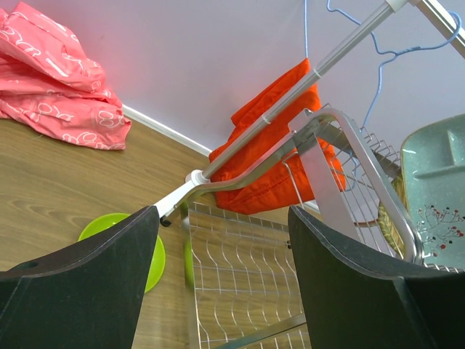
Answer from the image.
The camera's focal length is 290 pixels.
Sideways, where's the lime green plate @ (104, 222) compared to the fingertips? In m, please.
left by 0.222
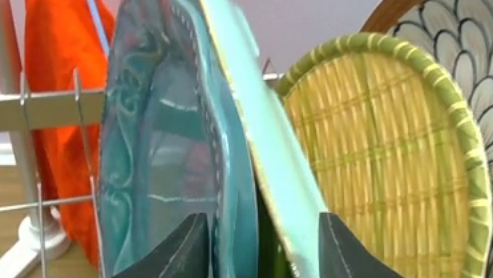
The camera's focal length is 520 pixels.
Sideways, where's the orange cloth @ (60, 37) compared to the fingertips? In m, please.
left by 0.165
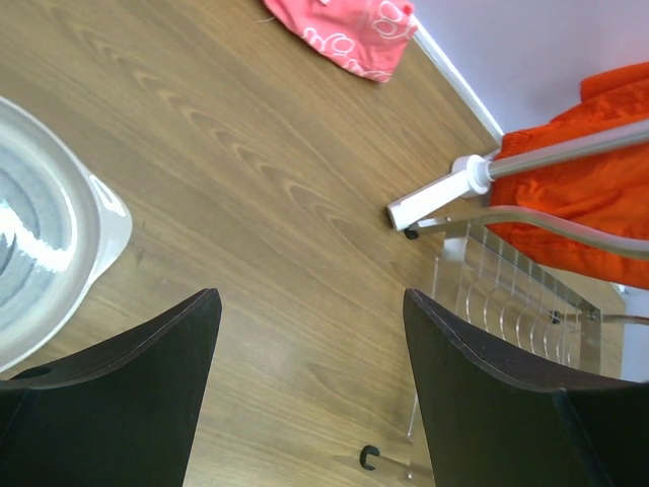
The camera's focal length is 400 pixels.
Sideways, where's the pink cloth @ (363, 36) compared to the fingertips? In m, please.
right by 0.046
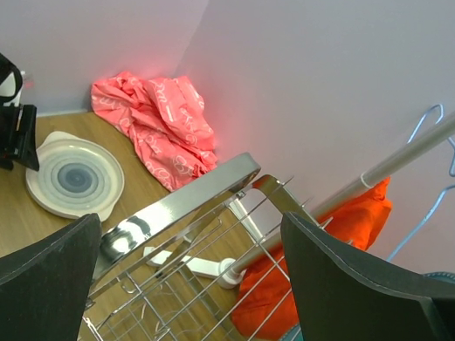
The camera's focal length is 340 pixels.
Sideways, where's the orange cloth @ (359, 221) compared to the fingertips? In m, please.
right by 0.221
